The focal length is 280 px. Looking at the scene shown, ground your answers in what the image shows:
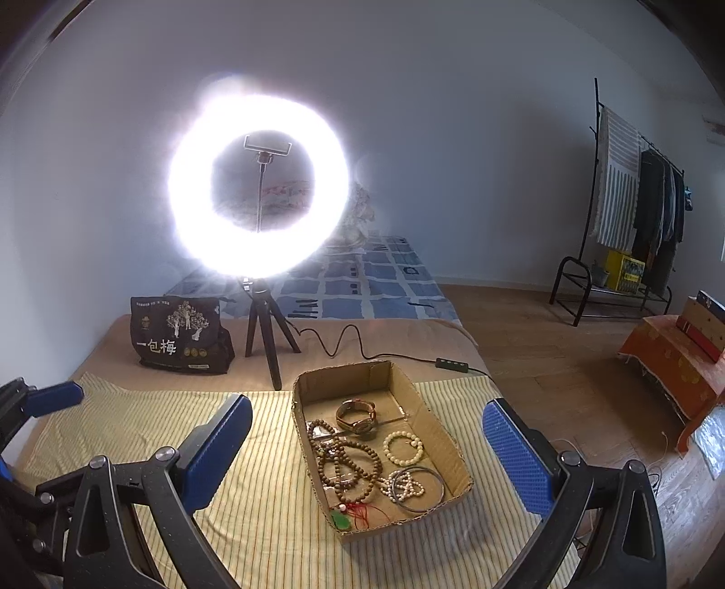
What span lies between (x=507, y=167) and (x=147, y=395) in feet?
6.67

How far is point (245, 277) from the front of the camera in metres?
0.45

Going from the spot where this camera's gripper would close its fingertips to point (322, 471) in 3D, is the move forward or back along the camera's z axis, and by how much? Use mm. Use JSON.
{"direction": "forward", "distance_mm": 196}

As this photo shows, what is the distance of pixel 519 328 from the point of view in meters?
1.36

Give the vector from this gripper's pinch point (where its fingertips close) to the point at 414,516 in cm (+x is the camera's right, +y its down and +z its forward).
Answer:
(6.0, 20.9, 14.1)

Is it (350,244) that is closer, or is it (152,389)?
(152,389)

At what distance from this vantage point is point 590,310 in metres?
1.59

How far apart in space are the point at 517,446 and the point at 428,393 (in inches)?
16.34

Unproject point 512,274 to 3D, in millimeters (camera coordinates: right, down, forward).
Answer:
(1071, -289, 1816)

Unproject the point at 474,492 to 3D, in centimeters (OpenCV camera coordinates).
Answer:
(14.9, 24.1, 30.1)

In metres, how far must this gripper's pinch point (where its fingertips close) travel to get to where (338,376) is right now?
0.32

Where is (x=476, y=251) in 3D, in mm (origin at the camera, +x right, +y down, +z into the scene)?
(748, -426, 1741)

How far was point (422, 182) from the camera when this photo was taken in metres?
1.53

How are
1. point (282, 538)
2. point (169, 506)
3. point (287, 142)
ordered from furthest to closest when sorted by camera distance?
point (287, 142)
point (282, 538)
point (169, 506)

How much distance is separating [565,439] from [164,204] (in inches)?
65.38

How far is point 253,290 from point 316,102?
1462mm

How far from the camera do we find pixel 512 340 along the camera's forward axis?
126.0cm

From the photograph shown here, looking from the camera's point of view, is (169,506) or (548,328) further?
(548,328)

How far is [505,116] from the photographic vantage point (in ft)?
4.19

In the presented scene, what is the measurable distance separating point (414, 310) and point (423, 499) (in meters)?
0.56

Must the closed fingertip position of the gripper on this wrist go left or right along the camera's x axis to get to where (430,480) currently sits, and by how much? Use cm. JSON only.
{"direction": "right", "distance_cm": 8.6}

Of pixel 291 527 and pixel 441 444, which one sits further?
pixel 441 444

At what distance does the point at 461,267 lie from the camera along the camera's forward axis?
1.79 m

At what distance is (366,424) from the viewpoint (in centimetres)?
38.3

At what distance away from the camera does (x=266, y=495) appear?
11.32 inches

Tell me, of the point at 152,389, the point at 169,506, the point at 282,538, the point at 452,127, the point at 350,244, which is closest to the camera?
the point at 169,506

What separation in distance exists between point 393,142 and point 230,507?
5.687ft
